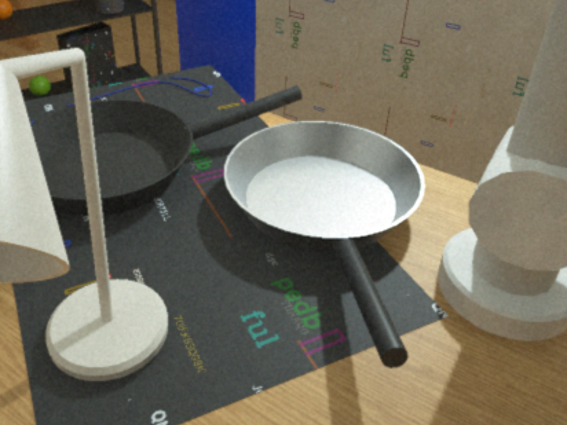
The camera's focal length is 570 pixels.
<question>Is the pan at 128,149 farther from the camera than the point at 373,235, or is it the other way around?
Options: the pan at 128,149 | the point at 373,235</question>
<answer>the pan at 128,149</answer>
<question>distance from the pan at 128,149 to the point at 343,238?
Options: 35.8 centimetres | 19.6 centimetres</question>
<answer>35.8 centimetres</answer>
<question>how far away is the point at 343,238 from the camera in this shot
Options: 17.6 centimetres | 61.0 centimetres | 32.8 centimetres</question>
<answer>61.0 centimetres</answer>
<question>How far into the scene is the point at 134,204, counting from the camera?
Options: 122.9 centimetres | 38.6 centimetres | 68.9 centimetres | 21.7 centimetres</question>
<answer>68.9 centimetres</answer>
